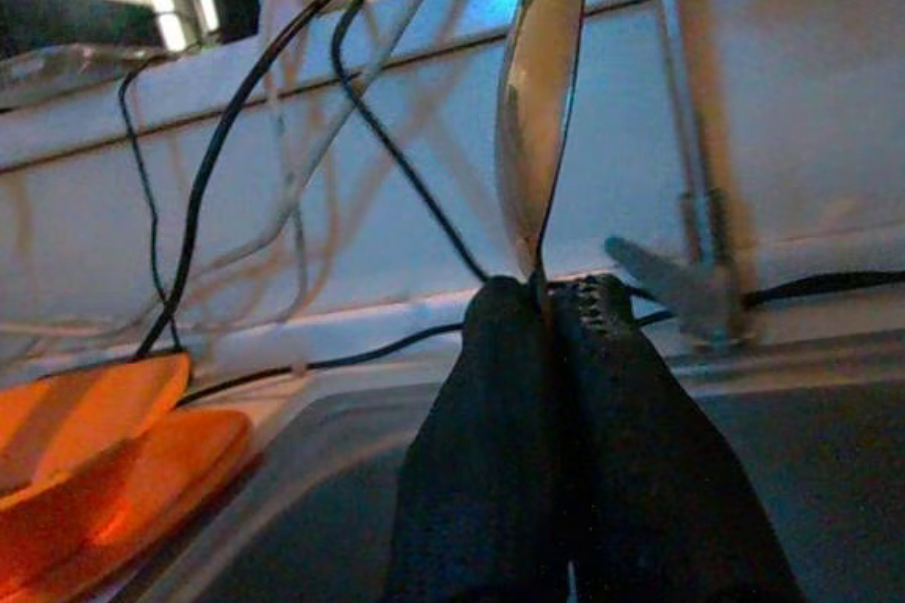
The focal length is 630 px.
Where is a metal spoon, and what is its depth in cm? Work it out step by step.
Position in the image: (543, 90)
Edge pixels: (503, 71), (572, 83)
Span in pixels = √((572 - 503)² + (83 - 71)²) = 70 px
Actual span ≈ 1.2 cm
Distance = focal length · actual span / span in pixels = 630 · 1.2 / 70 = 10.8 cm
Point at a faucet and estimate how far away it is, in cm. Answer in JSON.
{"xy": [693, 122], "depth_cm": 32.5}
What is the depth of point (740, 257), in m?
0.393
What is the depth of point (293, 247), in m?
0.468
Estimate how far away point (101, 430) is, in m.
0.361
